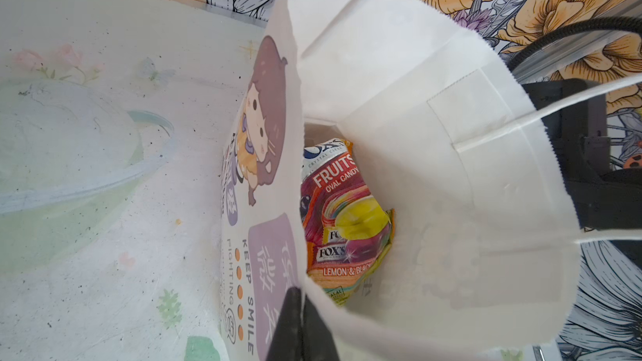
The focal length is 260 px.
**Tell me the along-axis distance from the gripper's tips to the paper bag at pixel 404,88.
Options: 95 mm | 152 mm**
152 mm

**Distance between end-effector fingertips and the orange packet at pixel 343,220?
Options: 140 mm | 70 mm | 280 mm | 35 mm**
140 mm

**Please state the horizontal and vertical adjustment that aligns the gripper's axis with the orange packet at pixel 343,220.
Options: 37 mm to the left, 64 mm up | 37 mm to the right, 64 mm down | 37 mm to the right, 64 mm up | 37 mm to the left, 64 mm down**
37 mm to the right, 64 mm down

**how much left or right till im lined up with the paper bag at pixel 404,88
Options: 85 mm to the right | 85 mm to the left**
85 mm to the right

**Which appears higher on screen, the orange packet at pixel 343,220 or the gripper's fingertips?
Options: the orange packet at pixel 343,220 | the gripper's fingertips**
the orange packet at pixel 343,220

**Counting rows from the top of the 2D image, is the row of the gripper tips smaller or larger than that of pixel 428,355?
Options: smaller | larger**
smaller

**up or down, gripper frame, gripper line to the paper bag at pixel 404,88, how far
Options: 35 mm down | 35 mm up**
35 mm up

